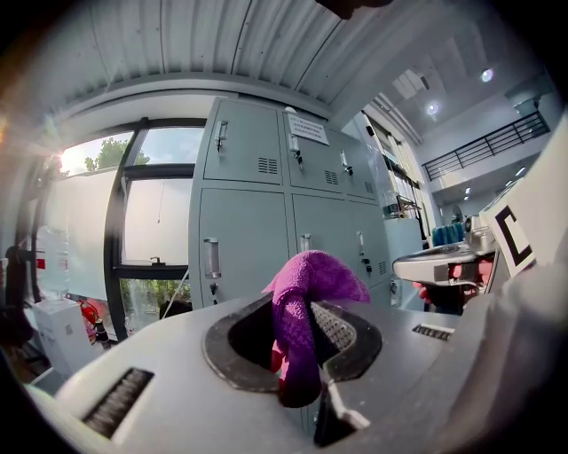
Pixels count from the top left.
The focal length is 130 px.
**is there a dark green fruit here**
Nope.

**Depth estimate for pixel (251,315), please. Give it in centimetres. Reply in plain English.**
Approximately 7.1 centimeters.

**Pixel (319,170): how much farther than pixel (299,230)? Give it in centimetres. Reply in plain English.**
9.2 centimeters.

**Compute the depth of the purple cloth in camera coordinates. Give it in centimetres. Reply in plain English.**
It's about 9.3 centimeters away.

